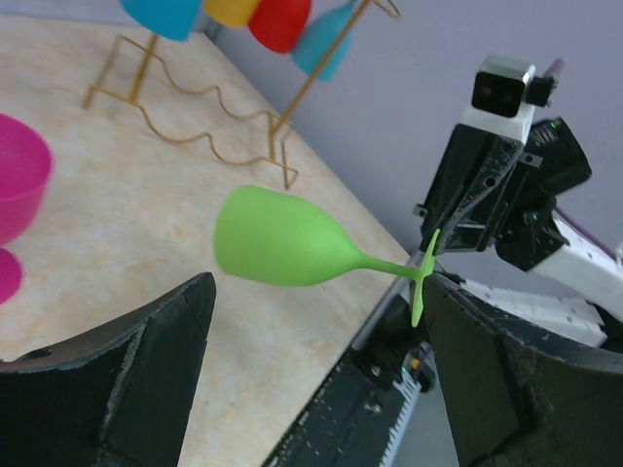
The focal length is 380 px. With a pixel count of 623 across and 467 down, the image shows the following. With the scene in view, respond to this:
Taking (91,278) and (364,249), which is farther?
(364,249)

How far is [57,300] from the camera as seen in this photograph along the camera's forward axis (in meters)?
0.373

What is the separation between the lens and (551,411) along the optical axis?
66 millimetres

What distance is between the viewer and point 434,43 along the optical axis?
2.337 ft

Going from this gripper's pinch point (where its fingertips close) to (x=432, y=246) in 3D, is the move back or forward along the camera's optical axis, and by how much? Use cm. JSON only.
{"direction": "forward", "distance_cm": 13.0}

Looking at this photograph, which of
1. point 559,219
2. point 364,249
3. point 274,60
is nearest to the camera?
point 559,219

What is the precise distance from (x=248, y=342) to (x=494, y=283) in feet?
1.941

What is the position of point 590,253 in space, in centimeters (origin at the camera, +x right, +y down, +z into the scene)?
(32.3, 2.3, 44.3)

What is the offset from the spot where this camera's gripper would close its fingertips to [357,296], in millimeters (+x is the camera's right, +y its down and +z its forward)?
(69, 87, 499)

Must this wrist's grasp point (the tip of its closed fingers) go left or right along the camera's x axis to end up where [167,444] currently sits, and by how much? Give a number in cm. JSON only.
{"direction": "left", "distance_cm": 4.2}

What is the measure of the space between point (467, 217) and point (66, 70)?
600 mm

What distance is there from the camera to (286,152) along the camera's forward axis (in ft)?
2.573

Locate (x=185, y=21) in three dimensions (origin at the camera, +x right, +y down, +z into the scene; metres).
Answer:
(-0.153, -0.248, 0.440)

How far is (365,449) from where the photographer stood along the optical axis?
0.473 m

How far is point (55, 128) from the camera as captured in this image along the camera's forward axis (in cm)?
48.9

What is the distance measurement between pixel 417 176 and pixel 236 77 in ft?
1.505

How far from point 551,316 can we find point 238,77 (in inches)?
29.99

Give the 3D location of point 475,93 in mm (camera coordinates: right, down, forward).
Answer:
(136, -120, 323)

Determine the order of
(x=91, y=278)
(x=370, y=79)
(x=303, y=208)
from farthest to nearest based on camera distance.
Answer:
1. (x=370, y=79)
2. (x=91, y=278)
3. (x=303, y=208)

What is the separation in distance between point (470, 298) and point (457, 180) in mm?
224

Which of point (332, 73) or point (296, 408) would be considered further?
point (332, 73)

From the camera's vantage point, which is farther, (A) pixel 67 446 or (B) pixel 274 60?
(B) pixel 274 60

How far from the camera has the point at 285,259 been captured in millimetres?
290

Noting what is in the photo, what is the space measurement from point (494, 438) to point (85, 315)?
1.317 feet

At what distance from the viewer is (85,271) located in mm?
404

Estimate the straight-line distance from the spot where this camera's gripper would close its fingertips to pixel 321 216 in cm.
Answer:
15.8

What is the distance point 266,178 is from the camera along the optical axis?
692mm
